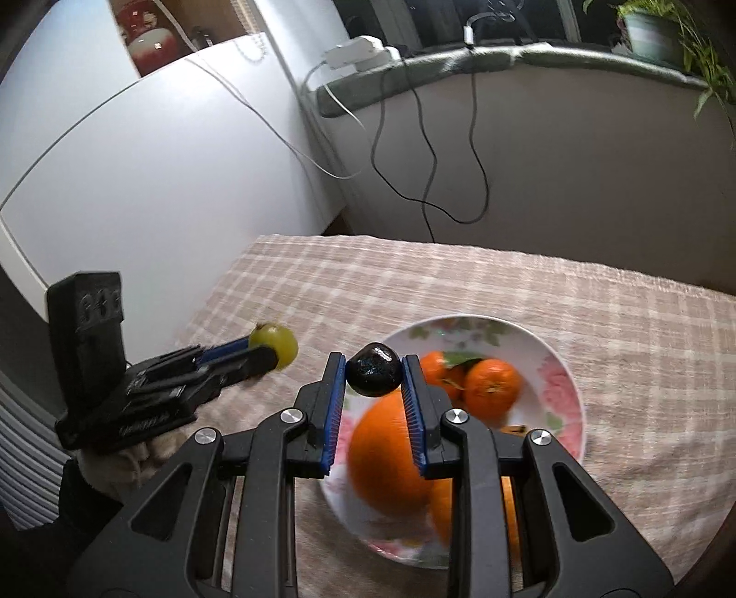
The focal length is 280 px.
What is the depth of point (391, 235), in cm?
73.6
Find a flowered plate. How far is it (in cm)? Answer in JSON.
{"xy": [558, 382], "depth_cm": 14.9}
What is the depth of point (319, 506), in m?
0.17
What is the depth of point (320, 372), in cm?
25.9
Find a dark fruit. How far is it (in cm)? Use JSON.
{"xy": [374, 370], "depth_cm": 11.8}
